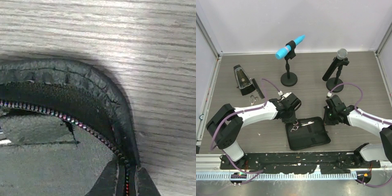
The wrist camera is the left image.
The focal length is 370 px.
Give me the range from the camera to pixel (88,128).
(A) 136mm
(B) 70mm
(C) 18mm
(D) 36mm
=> A
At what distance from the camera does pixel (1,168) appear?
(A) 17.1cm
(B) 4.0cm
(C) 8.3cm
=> A
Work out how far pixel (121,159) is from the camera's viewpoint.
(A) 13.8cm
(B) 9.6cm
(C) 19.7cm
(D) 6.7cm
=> A
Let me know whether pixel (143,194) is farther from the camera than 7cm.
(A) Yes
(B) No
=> A
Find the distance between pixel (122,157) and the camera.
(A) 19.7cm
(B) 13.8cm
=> B
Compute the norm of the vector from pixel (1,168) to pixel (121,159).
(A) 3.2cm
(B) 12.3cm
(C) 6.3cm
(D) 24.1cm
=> C
